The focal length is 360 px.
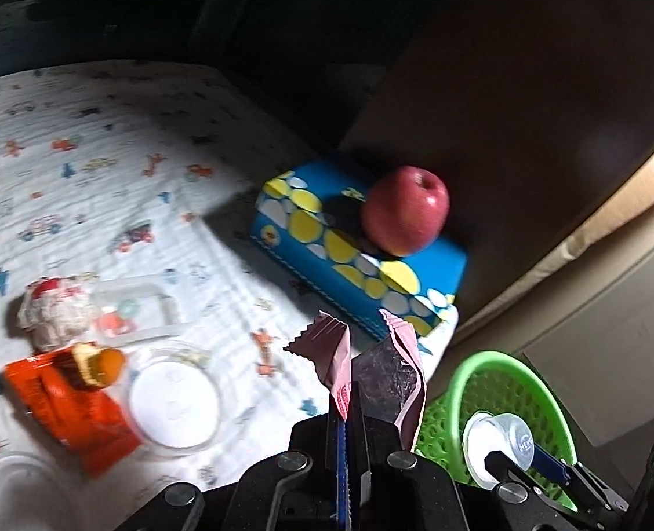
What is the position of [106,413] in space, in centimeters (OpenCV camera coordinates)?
(-15.6, 9.9, 20.0)

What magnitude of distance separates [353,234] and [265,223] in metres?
0.10

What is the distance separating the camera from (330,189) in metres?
0.39

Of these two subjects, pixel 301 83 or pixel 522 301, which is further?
pixel 522 301

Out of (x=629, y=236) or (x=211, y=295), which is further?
(x=629, y=236)

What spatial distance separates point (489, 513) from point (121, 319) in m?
0.30

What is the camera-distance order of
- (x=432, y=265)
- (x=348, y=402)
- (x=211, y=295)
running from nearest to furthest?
(x=348, y=402)
(x=211, y=295)
(x=432, y=265)

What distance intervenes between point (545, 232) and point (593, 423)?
58.3 cm

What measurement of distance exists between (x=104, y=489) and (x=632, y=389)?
896 mm

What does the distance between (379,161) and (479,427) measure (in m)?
0.35

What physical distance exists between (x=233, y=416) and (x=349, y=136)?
38.0 centimetres

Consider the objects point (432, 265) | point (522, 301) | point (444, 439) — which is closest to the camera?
point (444, 439)

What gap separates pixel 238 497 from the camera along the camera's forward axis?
0.202ft

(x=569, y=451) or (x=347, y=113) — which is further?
(x=347, y=113)

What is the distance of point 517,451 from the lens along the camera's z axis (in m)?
0.23

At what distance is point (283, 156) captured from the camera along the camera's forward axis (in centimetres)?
55.8

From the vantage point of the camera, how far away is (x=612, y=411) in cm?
56.3

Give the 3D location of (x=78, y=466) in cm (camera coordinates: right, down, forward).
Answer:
(-17.9, 13.6, 17.7)

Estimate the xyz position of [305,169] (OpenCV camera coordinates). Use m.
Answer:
(-0.025, -0.107, 0.391)

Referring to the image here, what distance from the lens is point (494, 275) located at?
434 millimetres

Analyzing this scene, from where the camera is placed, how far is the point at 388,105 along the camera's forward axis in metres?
0.42

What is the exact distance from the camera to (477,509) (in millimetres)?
62

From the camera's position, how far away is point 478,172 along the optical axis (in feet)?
1.30
